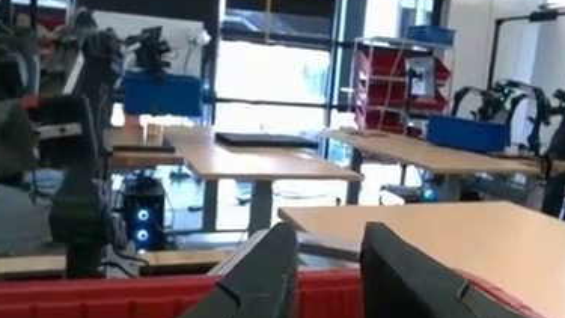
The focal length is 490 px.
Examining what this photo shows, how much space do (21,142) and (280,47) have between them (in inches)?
188.49

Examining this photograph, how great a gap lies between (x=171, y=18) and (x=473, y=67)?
3114 mm

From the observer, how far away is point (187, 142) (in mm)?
2773

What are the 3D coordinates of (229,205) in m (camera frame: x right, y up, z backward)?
(-0.392, -0.348, -3.674)

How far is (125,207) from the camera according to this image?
106.43 inches

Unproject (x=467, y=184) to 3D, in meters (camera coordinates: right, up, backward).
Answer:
(1.240, -0.170, -3.246)

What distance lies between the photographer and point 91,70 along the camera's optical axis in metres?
0.690

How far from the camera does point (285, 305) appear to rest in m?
0.073

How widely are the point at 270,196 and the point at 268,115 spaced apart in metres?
2.846

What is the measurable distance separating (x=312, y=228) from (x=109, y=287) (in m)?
0.732

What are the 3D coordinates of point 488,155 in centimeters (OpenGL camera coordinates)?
(132.8, 2.0, -311.6)

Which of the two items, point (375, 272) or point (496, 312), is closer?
point (496, 312)

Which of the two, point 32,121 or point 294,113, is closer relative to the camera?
point 32,121

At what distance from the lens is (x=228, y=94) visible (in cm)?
495.2

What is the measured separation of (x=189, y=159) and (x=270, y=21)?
310.2 cm

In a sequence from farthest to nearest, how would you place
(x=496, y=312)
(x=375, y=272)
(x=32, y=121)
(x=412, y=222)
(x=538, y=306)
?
(x=412, y=222), (x=538, y=306), (x=32, y=121), (x=375, y=272), (x=496, y=312)

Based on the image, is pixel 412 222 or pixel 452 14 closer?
pixel 412 222

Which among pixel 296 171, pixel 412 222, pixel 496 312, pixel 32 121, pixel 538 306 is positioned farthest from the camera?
pixel 296 171

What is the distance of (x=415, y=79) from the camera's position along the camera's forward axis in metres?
4.579

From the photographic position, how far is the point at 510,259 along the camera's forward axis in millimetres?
932

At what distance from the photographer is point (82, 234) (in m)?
0.734

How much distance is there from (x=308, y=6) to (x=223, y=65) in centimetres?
108.5

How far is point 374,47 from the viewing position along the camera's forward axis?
466.0 cm
